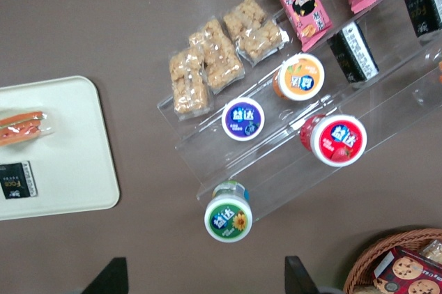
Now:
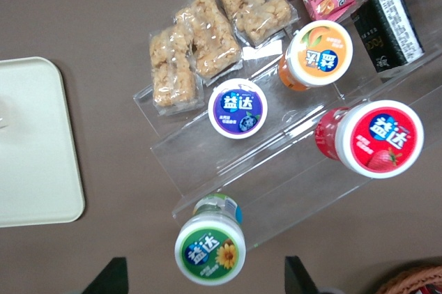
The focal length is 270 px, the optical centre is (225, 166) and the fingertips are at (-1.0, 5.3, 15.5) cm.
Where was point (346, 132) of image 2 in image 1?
[316, 137]
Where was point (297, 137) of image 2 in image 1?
[287, 136]
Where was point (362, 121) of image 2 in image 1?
[326, 130]
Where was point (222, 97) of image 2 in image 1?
[231, 112]
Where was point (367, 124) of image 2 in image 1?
[329, 131]
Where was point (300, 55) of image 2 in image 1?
[286, 79]
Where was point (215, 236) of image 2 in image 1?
[231, 209]
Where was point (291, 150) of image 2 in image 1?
[283, 146]
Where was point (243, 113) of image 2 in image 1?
[247, 122]
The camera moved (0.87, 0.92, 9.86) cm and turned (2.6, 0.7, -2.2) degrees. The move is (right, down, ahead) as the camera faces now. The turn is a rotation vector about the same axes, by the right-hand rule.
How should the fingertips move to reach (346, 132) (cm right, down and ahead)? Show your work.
In image 1: (316, 137)
Lens distortion: small
With the camera's turn undone = (316, 137) rotated by (-2.6, -0.7, 2.2) degrees = (313, 153)
Parallax in x = 313 - 346 = -33 px
Pixels from centre = 313 - 225 = 88 px
Depth = (focal length * move right - pixels from centre * move ahead) / parallax = (270 * 0.87 - 88 * 9.86) / (-33) = (234.9 - 867.68) / (-33) = -632.78 / (-33) = 19.2 cm
Right of the camera = (x - centre x) * depth / focal length = (346 - 225) * 19.2 / 270 = 8.6 cm
Down from the camera = (y - centre y) * depth / focal length = (132 - 166) * 19.2 / 270 = -2.4 cm
Offset = (right, down, depth) - fingertips = (8.6, -2.4, 19.2) - (-1.0, 5.3, 15.5) = (9.6, -7.7, 3.7) cm
Between the fingers? no
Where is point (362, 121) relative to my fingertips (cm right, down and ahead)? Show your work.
In image 1: (326, 130)
Lens distortion: small
With the camera's turn undone = (326, 130) rotated by (-2.6, -0.7, 2.2) degrees = (323, 146)
Parallax in x = 323 - 362 = -39 px
Pixels from centre = 323 - 225 = 98 px
Depth = (focal length * move right - pixels from centre * move ahead) / parallax = (270 * 0.87 - 98 * 9.86) / (-39) = (234.9 - 966.28) / (-39) = -731.38 / (-39) = 18.8 cm
Right of the camera = (x - centre x) * depth / focal length = (362 - 225) * 18.8 / 270 = 9.5 cm
Down from the camera = (y - centre y) * depth / focal length = (121 - 166) * 18.8 / 270 = -3.1 cm
Offset = (right, down, depth) - fingertips = (9.5, -3.1, 18.8) - (-1.0, 5.3, 15.5) = (10.5, -8.4, 3.3) cm
Between the fingers? no
